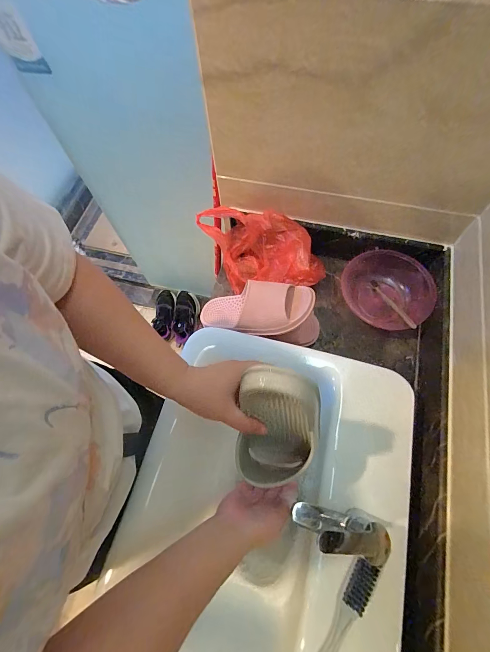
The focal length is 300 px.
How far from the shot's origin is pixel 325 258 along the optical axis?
2.512ft

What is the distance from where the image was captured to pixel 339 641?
0.415 metres

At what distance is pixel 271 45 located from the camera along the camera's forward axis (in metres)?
0.428

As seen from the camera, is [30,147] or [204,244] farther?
[204,244]

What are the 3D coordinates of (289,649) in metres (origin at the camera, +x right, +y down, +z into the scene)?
(0.068, 0.495, 0.463)

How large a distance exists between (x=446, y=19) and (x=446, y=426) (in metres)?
0.577

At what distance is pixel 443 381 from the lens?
0.558 metres

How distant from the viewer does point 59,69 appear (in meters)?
0.609

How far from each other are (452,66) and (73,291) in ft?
1.861

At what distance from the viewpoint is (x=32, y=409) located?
0.199m

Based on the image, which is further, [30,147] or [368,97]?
[30,147]

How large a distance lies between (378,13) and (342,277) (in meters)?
0.478

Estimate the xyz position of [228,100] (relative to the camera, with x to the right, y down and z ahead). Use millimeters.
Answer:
(-28, -385, 518)

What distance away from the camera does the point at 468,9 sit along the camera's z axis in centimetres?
36.0

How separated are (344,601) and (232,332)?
455 mm

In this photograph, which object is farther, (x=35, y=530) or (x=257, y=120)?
(x=257, y=120)

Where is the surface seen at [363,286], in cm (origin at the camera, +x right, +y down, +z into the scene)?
(29.4, -9.8, 75.5)

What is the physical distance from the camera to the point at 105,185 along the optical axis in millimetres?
1016

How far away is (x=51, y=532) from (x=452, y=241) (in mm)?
797

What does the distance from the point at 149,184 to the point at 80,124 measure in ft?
0.974

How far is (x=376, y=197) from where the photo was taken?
0.619m

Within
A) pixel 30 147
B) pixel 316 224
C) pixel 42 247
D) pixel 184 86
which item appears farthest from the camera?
pixel 30 147

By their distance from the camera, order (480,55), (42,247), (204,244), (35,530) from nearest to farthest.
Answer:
(35,530) < (42,247) < (480,55) < (204,244)
